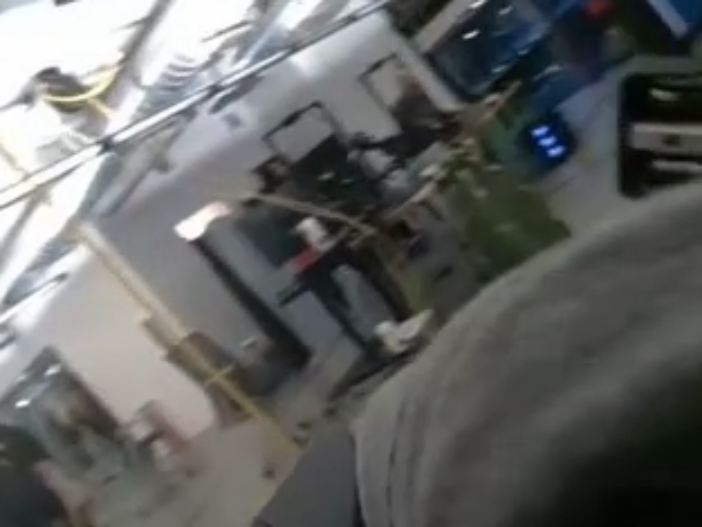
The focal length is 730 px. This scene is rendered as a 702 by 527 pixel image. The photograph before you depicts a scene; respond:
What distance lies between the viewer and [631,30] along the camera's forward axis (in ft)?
3.29

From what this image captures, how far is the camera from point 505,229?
578 millimetres

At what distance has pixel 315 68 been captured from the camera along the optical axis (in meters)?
4.92

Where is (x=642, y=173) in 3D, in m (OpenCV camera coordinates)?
(0.112, -0.034, 0.298)

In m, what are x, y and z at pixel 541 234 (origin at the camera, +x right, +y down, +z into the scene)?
(0.145, -0.021, 0.580)

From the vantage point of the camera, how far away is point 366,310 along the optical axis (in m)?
4.59

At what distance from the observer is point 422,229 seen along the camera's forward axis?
4.70m

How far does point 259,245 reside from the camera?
4618 millimetres

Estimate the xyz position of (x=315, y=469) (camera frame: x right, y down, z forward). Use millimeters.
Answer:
(-5, 26, 88)

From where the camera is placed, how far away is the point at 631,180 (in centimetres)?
30.4

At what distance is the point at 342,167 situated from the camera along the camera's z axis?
4771mm

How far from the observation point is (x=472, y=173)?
1.922 feet
